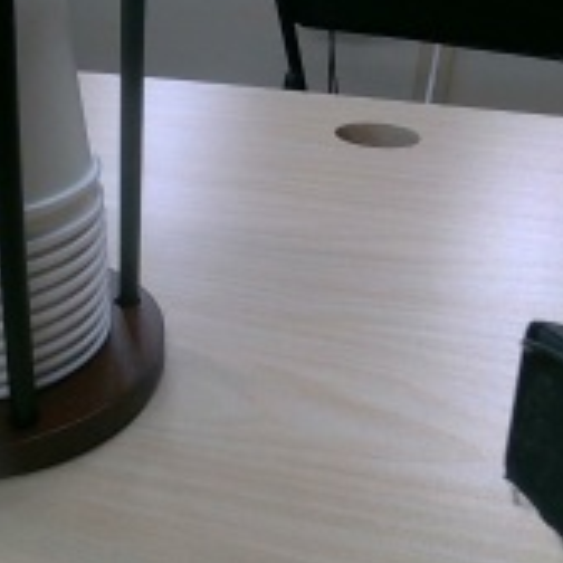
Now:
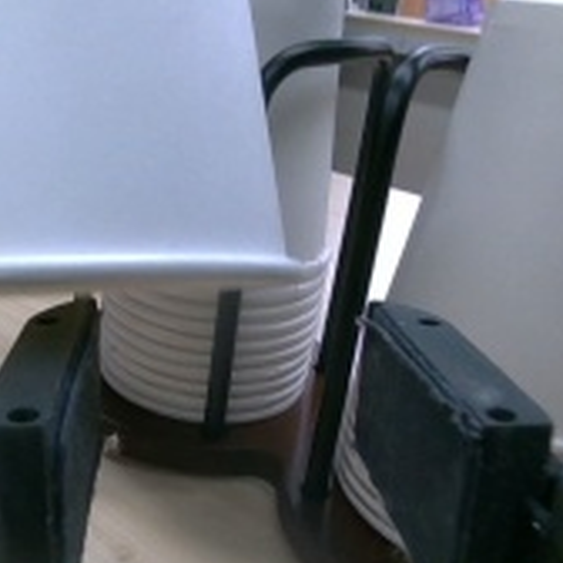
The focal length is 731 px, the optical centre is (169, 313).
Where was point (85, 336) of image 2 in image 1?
on the gripper
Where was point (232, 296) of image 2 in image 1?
out of view
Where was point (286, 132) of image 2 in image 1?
out of view
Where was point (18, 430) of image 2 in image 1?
on the gripper
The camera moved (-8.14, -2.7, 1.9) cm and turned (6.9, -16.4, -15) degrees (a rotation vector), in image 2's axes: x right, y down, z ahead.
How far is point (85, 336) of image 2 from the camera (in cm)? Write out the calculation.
Same point in image 1: it moves with the camera, so can't triangulate
Depth ≈ 9.5 cm
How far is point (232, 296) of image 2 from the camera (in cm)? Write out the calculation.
Same point in image 1: out of view, so can't triangulate
Depth ≈ 20.9 cm
